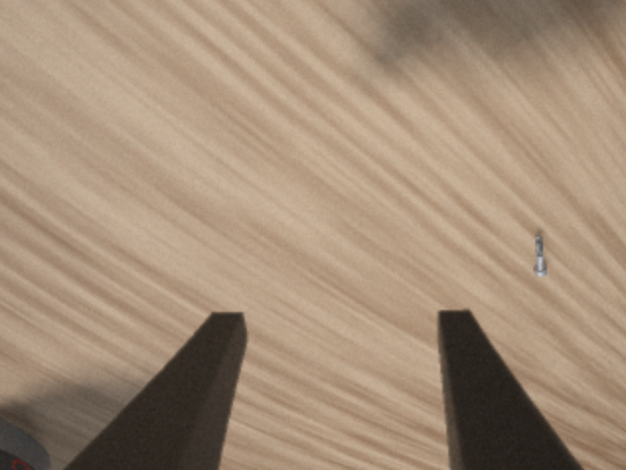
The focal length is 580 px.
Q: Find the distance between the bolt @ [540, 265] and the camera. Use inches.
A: Maybe 8.7 inches.
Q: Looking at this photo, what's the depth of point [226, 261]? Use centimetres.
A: The depth is 19.8 centimetres.
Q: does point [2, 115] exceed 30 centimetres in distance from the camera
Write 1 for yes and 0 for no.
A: 0
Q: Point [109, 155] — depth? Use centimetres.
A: It's 17.1 centimetres away.
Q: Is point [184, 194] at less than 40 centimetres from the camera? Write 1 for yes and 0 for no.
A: 1
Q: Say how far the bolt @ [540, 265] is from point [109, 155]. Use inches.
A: Best guess: 6.6 inches.
